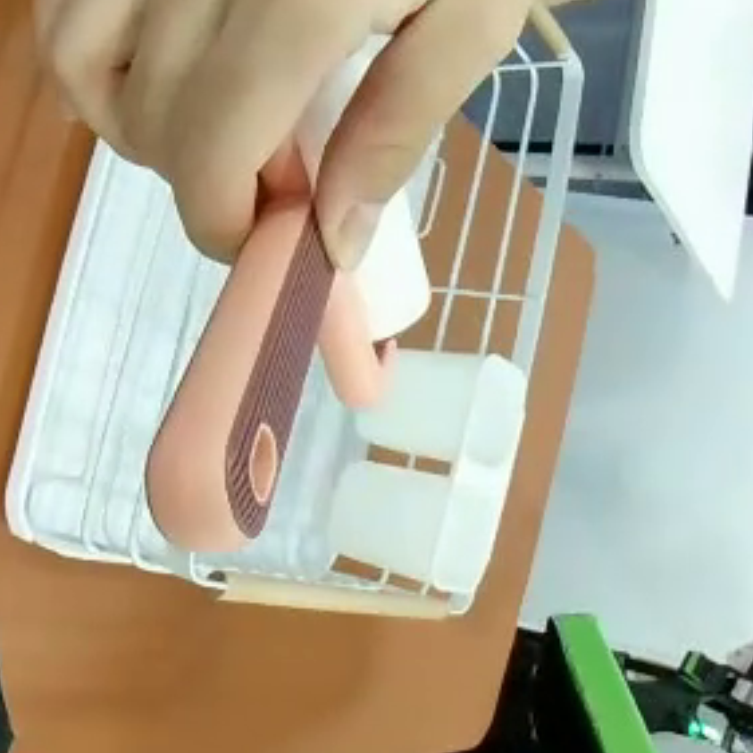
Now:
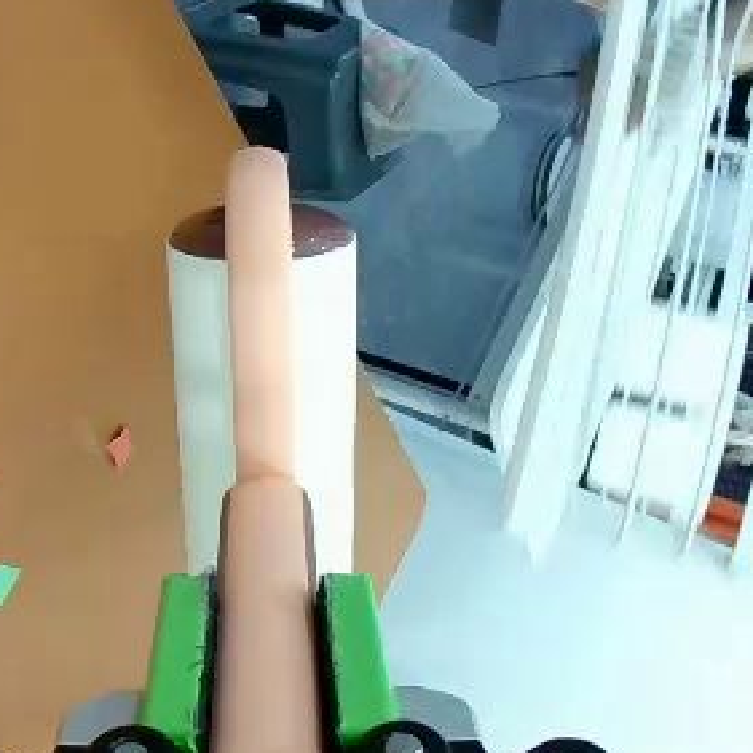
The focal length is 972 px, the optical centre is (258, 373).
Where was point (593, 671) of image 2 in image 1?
out of view
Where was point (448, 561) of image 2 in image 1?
[644, 320]
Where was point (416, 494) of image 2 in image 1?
[580, 252]
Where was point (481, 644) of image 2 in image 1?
[695, 393]
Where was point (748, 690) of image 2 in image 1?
out of view
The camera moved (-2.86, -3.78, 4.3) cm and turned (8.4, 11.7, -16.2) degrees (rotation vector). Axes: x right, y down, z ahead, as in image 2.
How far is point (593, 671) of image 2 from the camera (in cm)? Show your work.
Same point in image 1: out of view, so can't triangulate
Estimated depth ~ 163.9 cm
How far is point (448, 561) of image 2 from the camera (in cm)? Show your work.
Same point in image 1: (644, 320)
Lens distortion: too large to triangulate
Estimated depth ~ 181.4 cm
